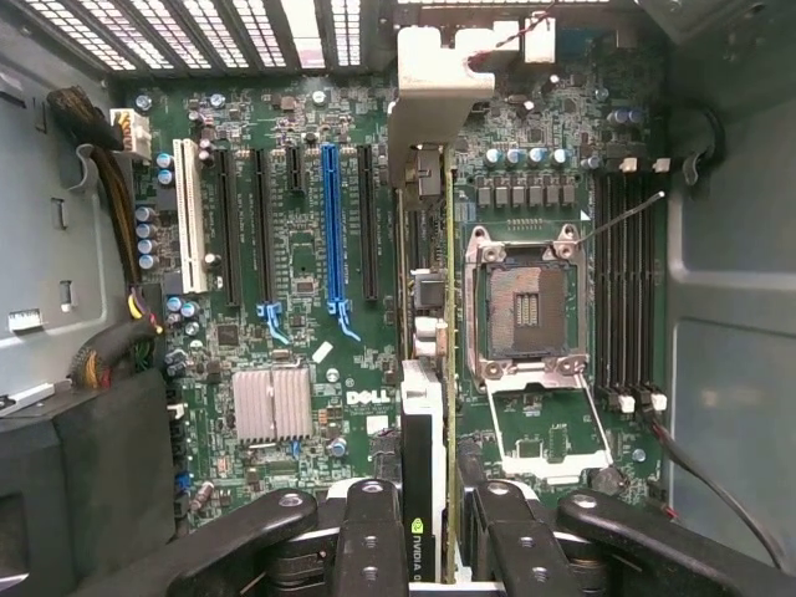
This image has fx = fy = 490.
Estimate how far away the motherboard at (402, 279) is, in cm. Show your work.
Actual span: about 30.7 cm
Edges: (163, 292), (662, 266)
Span in the image = sqrt((662 - 163)^2 + (292 - 266)^2) = 500 px
Depth = focal length * actual span / span in the image = 490 * 30.7 / 500 = 30.1 cm
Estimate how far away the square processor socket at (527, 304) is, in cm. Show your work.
Actual span: about 5.9 cm
Edges: (527, 263), (527, 357)
Span in the image = 357 - 263 = 94 px
Depth = focal length * actual span / span in the image = 490 * 5.9 / 94 = 30.8 cm
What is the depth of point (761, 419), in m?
0.241
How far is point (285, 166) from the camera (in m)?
0.289
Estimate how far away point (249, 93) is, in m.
0.284
